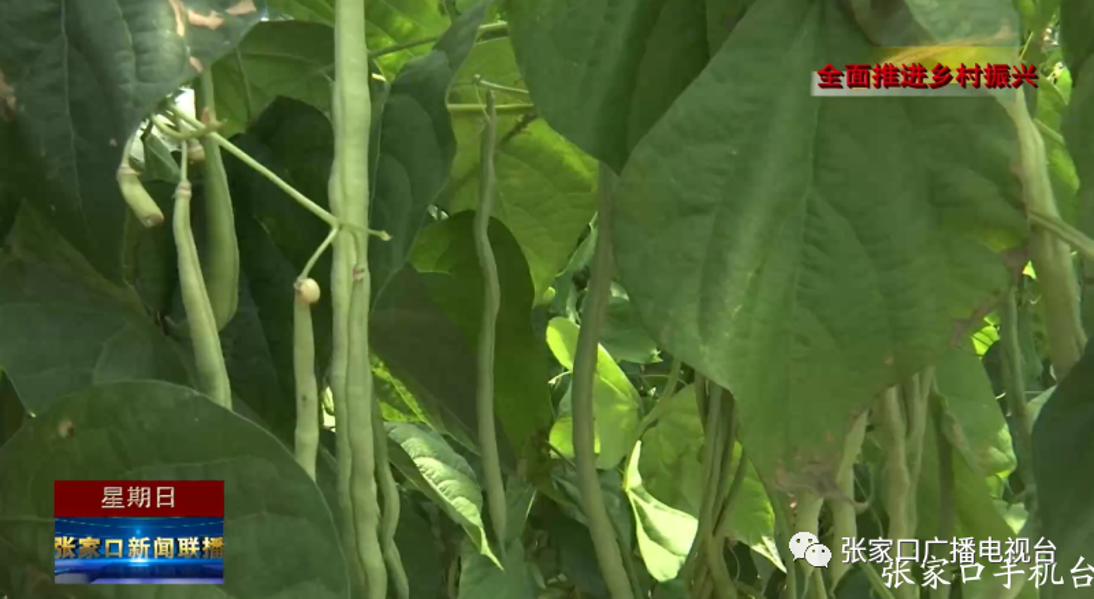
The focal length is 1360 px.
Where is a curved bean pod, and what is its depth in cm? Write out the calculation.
Pixel: (216, 215)
Opposite edges: (205, 73), (227, 322)
Apparent size = √((227 - 205)² + (322 - 73)²) = 250 px
Physical size ≈ 8.9 cm
Depth = focal length · physical size / apparent size = 1360 · 8.9 / 250 = 48.4 cm
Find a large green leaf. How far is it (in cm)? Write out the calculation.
Pixel: (521, 168)
Opposite edges: (472, 51), (565, 264)
Apparent size = √((565 - 472)² + (264 - 51)²) = 232 px
Physical size ≈ 11.6 cm
Depth = focal length · physical size / apparent size = 1360 · 11.6 / 232 = 68.0 cm
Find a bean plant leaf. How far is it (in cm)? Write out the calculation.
Pixel: (276, 256)
Opposite edges: (274, 431), (287, 100)
Apparent size = √((287 - 274)² + (431 - 100)²) = 331 px
Physical size ≈ 13.0 cm
Depth = focal length · physical size / apparent size = 1360 · 13.0 / 331 = 53.4 cm
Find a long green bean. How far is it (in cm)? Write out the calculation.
Pixel: (487, 333)
Opposite edges: (487, 90), (503, 554)
Apparent size = √((503 - 487)² + (554 - 90)²) = 464 px
Physical size ≈ 18.8 cm
Depth = focal length · physical size / apparent size = 1360 · 18.8 / 464 = 55.1 cm
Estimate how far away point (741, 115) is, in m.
0.449
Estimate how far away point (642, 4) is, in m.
0.494
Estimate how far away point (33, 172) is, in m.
0.437
